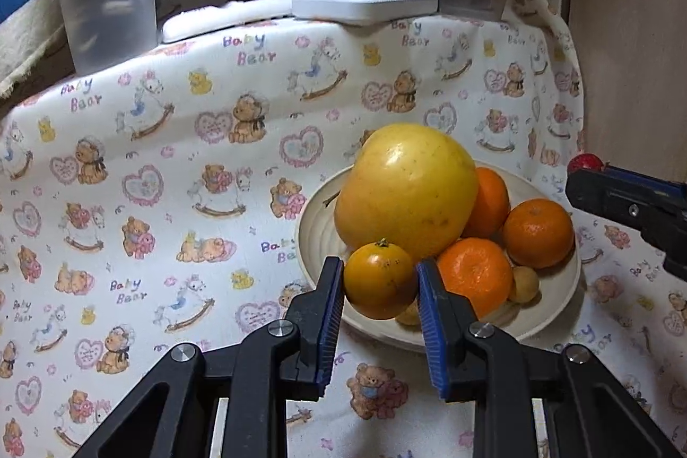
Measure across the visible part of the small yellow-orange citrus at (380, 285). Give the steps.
True size ≈ 3.0 cm
Edge pixels: (375, 242), (385, 319)
Size in the image = √((385 − 375)² + (319 − 242)²) = 78 px
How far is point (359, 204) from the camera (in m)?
0.171
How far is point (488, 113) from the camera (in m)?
0.308
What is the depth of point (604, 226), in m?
0.257
